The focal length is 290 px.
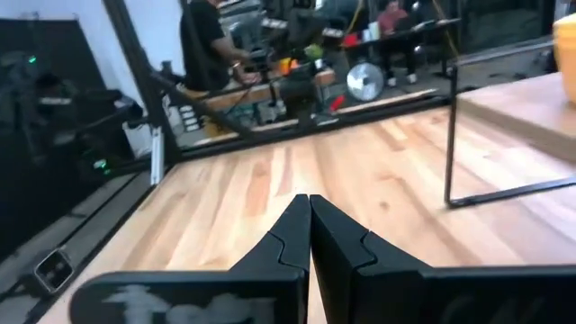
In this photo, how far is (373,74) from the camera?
343.7 centimetres

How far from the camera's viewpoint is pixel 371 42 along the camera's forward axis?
12.195 ft

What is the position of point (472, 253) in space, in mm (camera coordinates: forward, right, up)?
(300, 190, -94)

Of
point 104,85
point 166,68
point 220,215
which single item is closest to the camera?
point 220,215

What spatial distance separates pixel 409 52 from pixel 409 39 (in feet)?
0.568

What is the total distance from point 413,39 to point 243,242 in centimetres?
423.2

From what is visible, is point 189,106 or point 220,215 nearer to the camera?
point 220,215

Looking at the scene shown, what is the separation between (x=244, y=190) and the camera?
1.817 ft

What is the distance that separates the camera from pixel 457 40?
3829mm

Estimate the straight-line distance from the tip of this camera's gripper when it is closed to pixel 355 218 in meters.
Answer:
0.306

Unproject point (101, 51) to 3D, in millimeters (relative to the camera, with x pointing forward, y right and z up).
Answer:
(3288, -2105, 1252)

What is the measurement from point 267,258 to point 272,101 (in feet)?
5.765

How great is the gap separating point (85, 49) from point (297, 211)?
13.059 feet

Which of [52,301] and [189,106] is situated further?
[189,106]

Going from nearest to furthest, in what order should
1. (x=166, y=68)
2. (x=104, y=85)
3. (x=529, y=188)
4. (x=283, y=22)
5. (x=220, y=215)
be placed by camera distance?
1. (x=529, y=188)
2. (x=220, y=215)
3. (x=283, y=22)
4. (x=166, y=68)
5. (x=104, y=85)

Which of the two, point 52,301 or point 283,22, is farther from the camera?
point 283,22

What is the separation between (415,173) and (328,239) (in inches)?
17.12

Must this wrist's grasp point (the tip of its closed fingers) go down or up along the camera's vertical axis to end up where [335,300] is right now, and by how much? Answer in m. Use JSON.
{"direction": "down", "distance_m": 0.017}

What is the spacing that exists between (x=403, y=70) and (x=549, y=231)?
4.171 m

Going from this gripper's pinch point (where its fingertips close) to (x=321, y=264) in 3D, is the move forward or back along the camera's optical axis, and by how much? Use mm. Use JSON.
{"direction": "back", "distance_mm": 21}

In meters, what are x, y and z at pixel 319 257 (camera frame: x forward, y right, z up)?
(0.090, 0.010, -0.029)

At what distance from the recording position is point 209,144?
0.827 m

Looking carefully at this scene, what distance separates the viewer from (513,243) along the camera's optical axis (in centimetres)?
29.8

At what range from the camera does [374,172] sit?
50.2cm

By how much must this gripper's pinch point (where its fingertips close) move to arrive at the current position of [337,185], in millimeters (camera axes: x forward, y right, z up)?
(380, 72, -20)

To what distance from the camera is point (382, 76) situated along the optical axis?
345.7cm

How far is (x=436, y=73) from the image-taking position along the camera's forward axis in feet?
13.022
